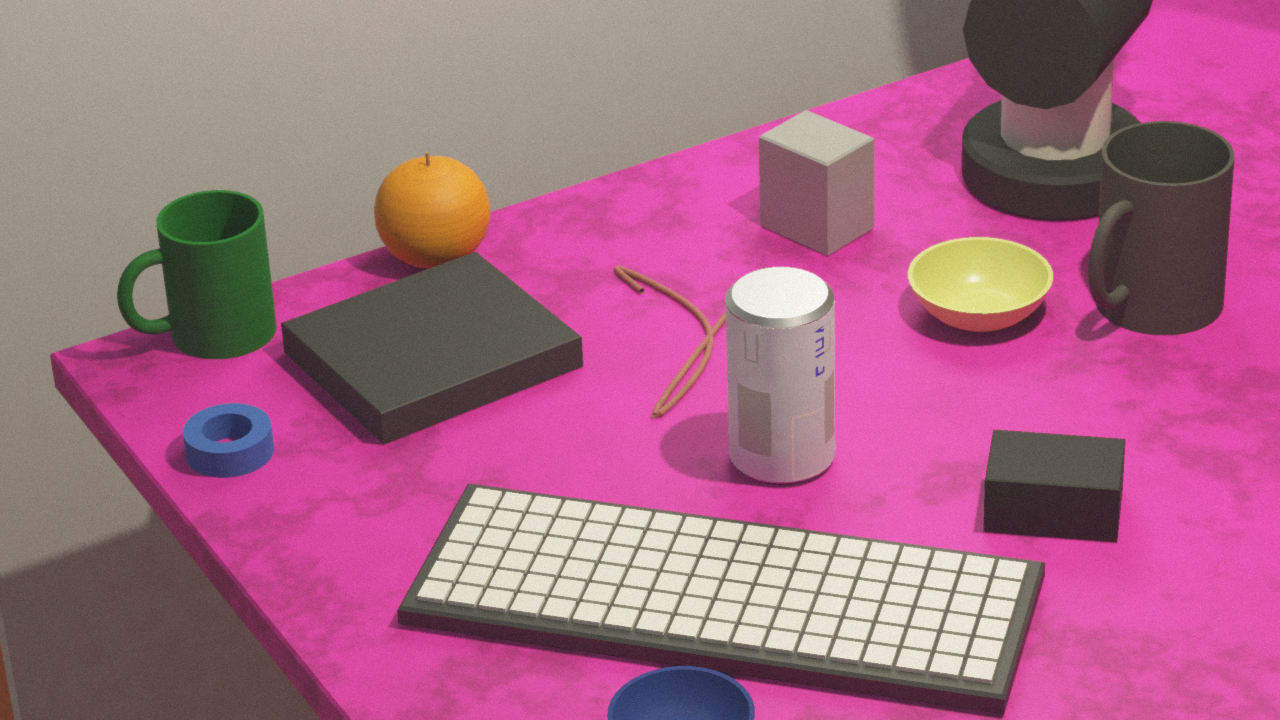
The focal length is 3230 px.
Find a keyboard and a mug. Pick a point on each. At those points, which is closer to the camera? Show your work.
Keyboard: pixel (729, 596), depth ≈ 187.5 cm
Mug: pixel (209, 276), depth ≈ 210.3 cm
Comparison: 187.5 < 210.3
Closer to the camera: keyboard
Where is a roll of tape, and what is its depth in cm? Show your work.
Location: (231, 453)
Edges: (185, 446), (272, 434)
Apparent size = √((272 − 185)² + (446 − 434)²) = 88 px
True size ≈ 5.5 cm
Depth = focal length × true size / apparent size = 3230 × 5.5 / 88 = 201.9 cm
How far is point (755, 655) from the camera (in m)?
1.833
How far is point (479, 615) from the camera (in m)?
1.873
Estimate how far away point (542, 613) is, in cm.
186.8
